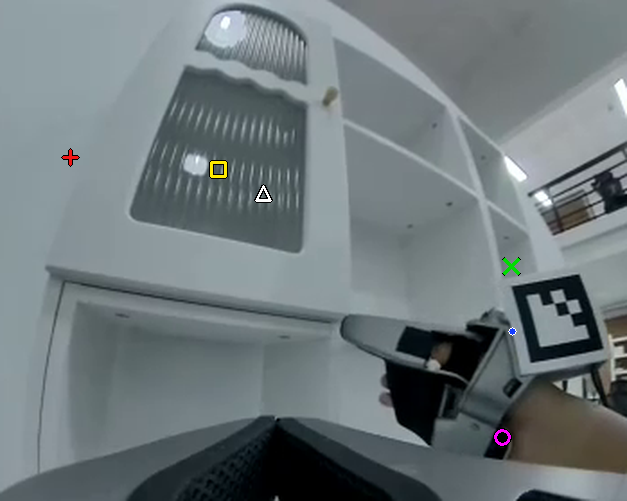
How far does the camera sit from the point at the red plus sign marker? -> ~41.5 centimeters
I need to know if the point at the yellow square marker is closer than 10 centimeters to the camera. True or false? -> false
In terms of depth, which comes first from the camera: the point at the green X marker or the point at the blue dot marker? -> the point at the blue dot marker
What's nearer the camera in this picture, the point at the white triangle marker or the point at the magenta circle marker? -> the point at the magenta circle marker
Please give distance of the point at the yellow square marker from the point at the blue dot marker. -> ~29.4 centimeters
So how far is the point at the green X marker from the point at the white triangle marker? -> ~78.3 centimeters
